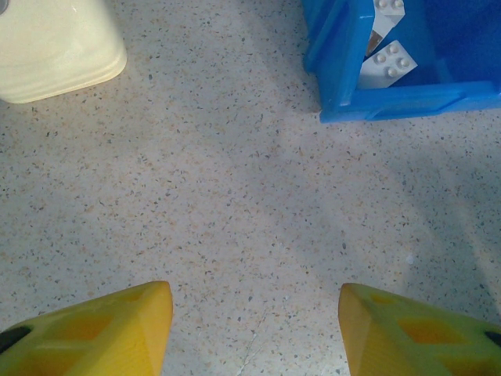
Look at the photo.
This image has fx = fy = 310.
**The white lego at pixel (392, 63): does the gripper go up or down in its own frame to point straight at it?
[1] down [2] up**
2

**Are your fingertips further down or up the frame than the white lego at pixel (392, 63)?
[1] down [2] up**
1

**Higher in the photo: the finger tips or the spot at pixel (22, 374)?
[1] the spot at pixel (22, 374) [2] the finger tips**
2

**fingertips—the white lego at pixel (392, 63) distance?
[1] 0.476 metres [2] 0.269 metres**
2

